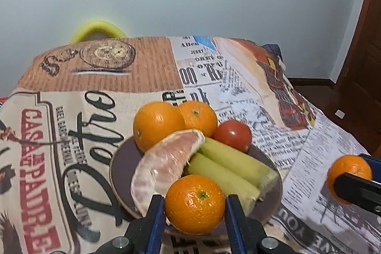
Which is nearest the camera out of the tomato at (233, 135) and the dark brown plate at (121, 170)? It's the dark brown plate.
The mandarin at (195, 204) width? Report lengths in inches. It measures about 1.2 inches.
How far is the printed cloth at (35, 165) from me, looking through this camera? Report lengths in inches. Depth: 8.9 inches.
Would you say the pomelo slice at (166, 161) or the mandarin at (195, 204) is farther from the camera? The pomelo slice is the farther one.
